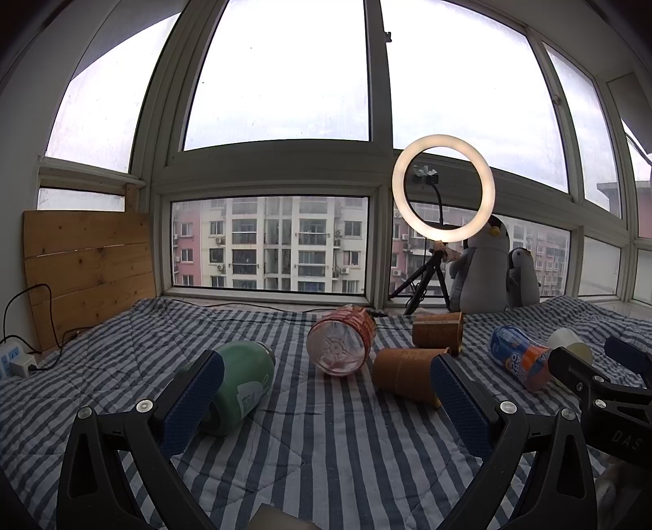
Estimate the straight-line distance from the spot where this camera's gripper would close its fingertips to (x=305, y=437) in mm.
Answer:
137

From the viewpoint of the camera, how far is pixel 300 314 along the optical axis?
0.548m

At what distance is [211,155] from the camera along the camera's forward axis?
23.52 inches

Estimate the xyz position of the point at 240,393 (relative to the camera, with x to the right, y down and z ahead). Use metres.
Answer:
(-0.077, 0.104, 0.197)

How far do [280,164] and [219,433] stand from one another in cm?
60.7

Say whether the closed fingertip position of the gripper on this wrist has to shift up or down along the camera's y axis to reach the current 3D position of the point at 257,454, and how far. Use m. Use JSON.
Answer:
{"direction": "down", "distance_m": 0.120}

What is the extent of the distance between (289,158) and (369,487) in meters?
0.671

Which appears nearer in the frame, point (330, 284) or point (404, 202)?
point (404, 202)

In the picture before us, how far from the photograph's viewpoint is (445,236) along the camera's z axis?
0.530 m

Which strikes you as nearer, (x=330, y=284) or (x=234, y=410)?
(x=234, y=410)

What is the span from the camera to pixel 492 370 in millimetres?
302

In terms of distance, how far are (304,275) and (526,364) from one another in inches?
23.41

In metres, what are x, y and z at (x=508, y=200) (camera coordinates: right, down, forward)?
(0.559, -0.236, 0.598)

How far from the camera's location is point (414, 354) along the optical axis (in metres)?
0.260

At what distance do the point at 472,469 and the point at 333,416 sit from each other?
154 millimetres

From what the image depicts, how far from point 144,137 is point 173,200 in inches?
9.90

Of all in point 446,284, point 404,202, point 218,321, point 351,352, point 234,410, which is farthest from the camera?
point 446,284

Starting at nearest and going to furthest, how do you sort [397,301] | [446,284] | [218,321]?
1. [218,321]
2. [446,284]
3. [397,301]

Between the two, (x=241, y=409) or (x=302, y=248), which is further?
(x=302, y=248)

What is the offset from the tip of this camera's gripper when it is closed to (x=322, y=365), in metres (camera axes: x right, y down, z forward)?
(-0.005, 0.081, 0.183)

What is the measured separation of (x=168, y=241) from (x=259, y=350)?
637mm

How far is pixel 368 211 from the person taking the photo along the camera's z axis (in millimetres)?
665

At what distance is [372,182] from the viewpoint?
1.999 ft

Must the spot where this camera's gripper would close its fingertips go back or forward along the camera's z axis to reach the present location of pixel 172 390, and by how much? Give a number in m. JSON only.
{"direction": "back", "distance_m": 0.060}

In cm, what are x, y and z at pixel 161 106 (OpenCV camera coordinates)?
(-54.5, -56.3, 54.7)

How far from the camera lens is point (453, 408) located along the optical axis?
0.259 ft

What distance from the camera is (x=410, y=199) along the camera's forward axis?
585 mm
